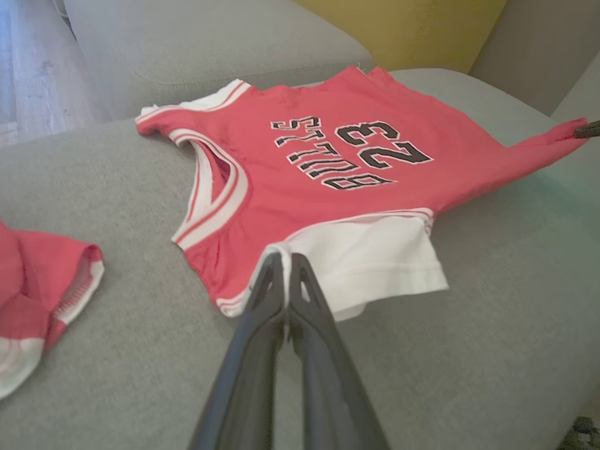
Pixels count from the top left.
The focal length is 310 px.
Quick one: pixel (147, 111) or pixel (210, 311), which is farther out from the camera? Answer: Pixel (147, 111)
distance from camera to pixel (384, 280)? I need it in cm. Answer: 14.9 centimetres
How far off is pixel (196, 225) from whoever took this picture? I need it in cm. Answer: 23.7 centimetres
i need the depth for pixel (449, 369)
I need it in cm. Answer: 21.4 centimetres
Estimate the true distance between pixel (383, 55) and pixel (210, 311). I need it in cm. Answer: 78.6 centimetres
